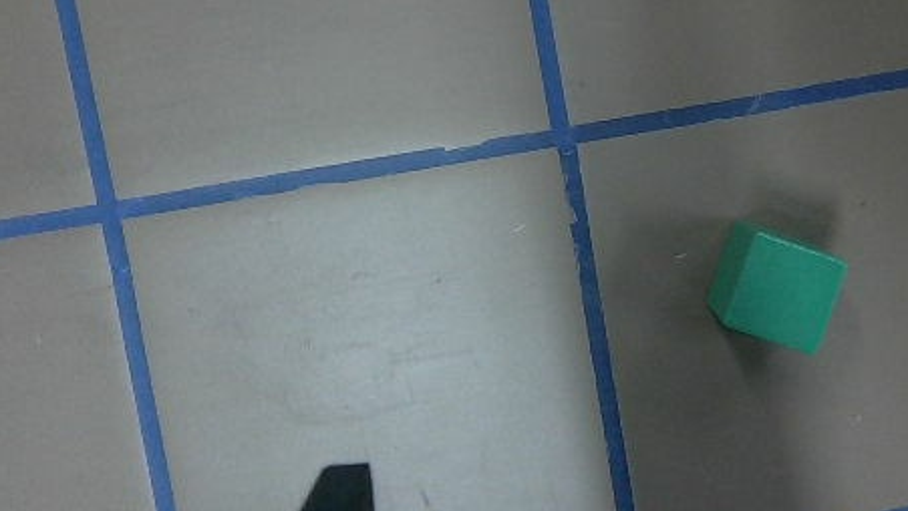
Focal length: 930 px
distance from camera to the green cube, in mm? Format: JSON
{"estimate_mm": 449}
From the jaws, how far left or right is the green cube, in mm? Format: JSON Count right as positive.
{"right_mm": 81}
